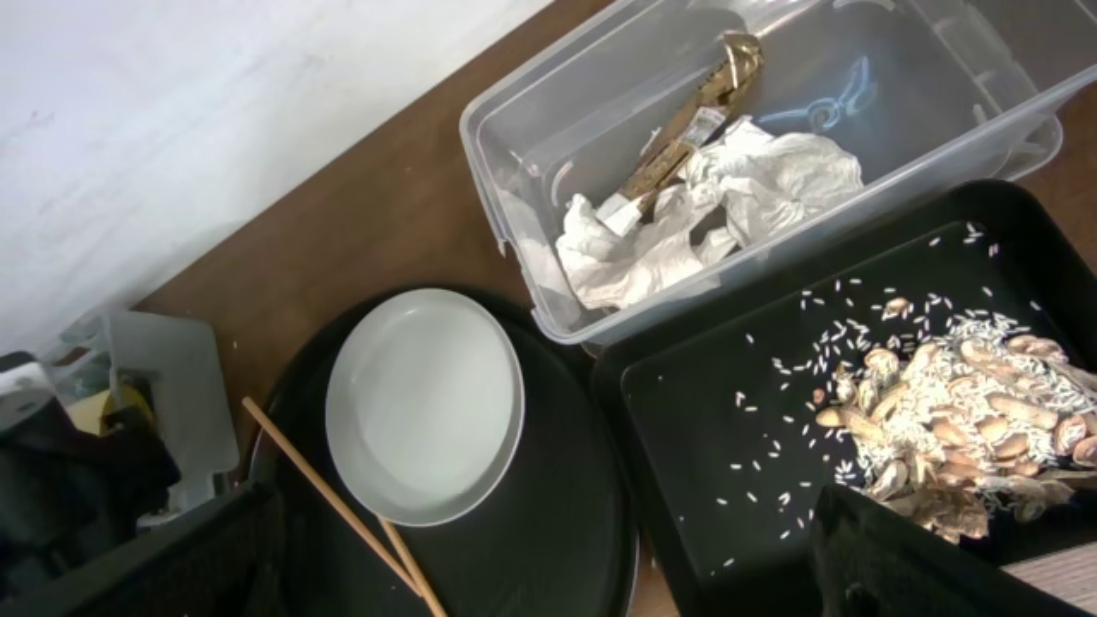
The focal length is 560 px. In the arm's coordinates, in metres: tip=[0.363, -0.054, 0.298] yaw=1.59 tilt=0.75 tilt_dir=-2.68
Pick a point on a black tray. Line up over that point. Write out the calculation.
Black tray: at (672, 374)
Spot straight below the gripper: (716, 460)
Error right in the image ≈ -0.025 m
Error up in the image ≈ 0.057 m
Image right, in the arm's axes = (cos(yaw), sin(yaw)) = (cos(1.59), sin(1.59)) = (-0.019, 1.000)
Image up, in the arm's axes = (-sin(yaw), cos(yaw)) = (-1.000, -0.019)
Move = error right · image right + error up · image up = -0.025 · (-0.019, 1.000) + 0.057 · (-1.000, -0.019) = (-0.057, -0.026) m
Target = tip + move = (0.363, -0.054) + (-0.057, -0.026) = (0.306, -0.080) m
Length of the move = √((-0.057)² + (-0.026)²) = 0.063 m
Lined up to begin with (within 0.02 m)? 0.063 ≥ 0.02, so no
